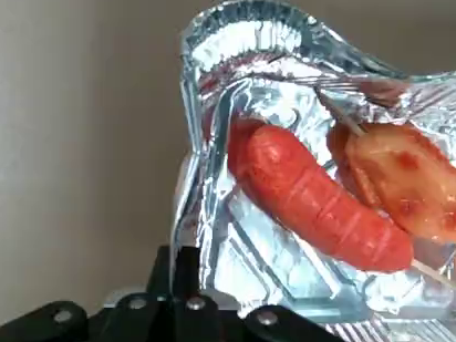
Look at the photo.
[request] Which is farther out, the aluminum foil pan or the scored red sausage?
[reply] scored red sausage
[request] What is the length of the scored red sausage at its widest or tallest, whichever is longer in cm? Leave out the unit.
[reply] 9.6
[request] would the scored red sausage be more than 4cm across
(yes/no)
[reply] no
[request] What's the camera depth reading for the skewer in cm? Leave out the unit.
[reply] 21.8
